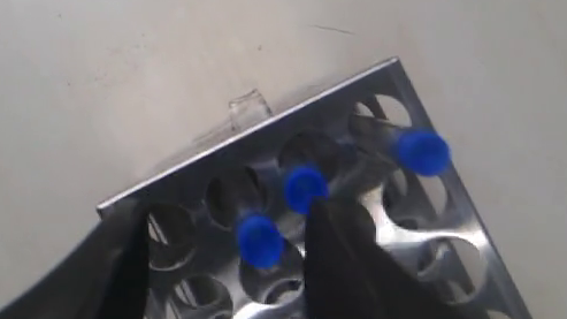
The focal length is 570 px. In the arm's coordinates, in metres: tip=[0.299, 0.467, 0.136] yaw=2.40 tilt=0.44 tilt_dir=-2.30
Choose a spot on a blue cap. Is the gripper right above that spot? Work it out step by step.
Blue cap: at (306, 184)
Spot straight below the gripper: (227, 205)
Gap right in the image ~ 0.021 m
Gap up in the image ~ 0.010 m
Image right, in the arm's axes = (cos(yaw), sin(yaw)) = (cos(2.40), sin(2.40)) = (-0.737, 0.675)
Image up, in the arm's axes = (-sin(yaw), cos(yaw)) = (-0.675, -0.737)
Move = gap right * image right + gap up * image up = 0.021 * (-0.737, 0.675) + 0.010 * (-0.675, -0.737) = (-0.022, 0.007) m
Target = tip + move = (0.299, 0.467) + (-0.022, 0.007) = (0.277, 0.474) m
Distance to move = sqrt((-0.022)**2 + 0.007**2) = 0.023 m
Lined up (within 0.02 m)? 0.023 >= 0.02, so no
